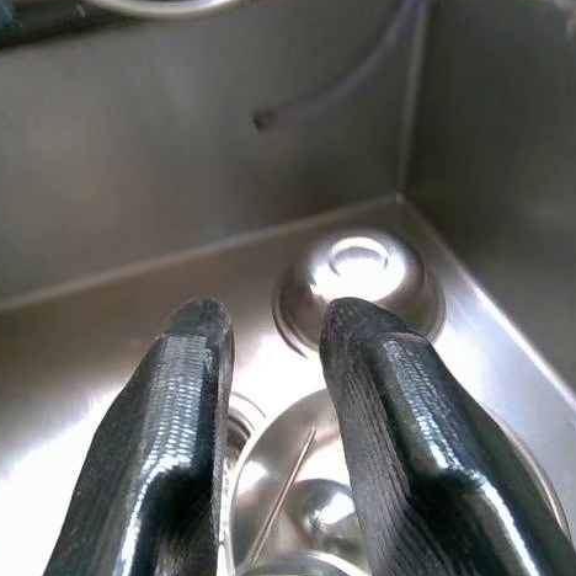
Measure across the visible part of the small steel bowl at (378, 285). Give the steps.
Real span ≈ 13.5 cm
Edge pixels: (276, 295), (435, 280)
Span in the image = √((435 - 276)² + (295 - 280)²) = 160 px
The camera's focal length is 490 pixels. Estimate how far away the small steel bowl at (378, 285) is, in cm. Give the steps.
Depth = focal length · real span / span in the image = 490 · 13.5 / 160 = 41.3 cm
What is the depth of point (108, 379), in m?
0.405
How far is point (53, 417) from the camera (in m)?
0.388
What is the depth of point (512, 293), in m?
0.373
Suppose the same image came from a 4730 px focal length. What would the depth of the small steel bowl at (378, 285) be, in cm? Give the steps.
Depth = focal length · real span / span in the image = 4730 · 13.5 / 160 = 399.1 cm
